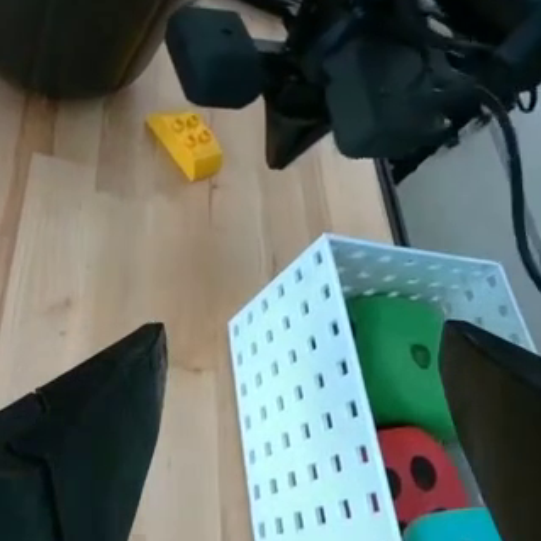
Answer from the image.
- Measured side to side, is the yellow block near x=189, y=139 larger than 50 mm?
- Nope
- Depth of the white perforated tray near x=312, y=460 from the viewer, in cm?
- 28.1 cm
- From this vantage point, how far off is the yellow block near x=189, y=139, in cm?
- 42.2 cm
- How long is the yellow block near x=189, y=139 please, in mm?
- 58 mm
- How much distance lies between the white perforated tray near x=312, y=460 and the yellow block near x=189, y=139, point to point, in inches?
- 9.9 in
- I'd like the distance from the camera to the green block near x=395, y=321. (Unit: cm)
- 33.5 cm
